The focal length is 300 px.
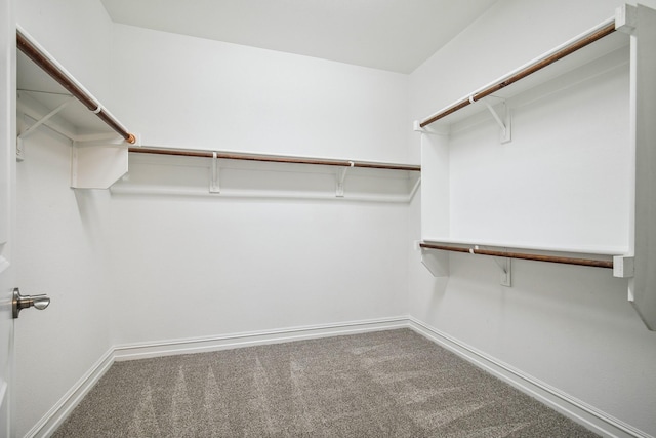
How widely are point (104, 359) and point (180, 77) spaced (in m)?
2.03

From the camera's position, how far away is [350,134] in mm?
2705

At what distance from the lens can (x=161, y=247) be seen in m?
2.24

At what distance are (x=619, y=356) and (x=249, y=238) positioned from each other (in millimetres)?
2251

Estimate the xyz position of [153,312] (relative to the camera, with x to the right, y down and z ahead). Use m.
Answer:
(-1.27, 0.68, 2.22)

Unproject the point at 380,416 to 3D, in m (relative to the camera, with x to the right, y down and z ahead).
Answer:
(0.27, 1.00, 1.54)

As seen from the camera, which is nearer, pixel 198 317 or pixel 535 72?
pixel 535 72

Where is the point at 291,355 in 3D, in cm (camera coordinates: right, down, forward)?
(-27, 100, 223)

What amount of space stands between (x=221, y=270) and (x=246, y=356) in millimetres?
661

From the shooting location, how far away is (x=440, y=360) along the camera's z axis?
215 centimetres

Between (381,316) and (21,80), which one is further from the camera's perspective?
(381,316)

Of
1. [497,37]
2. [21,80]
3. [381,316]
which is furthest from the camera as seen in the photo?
[381,316]

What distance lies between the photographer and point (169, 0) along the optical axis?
1955 millimetres

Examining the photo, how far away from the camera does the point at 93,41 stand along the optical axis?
188cm

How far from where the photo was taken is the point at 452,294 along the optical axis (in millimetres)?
2338

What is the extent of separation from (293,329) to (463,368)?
1288 mm

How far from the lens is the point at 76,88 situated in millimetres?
1170

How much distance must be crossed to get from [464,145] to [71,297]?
8.63 feet

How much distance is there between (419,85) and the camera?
8.98 feet

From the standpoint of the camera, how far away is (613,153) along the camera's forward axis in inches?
54.8

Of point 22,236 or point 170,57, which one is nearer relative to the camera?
point 22,236

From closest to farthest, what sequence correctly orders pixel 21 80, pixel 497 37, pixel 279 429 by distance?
pixel 21 80
pixel 279 429
pixel 497 37

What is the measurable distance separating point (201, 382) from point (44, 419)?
71cm
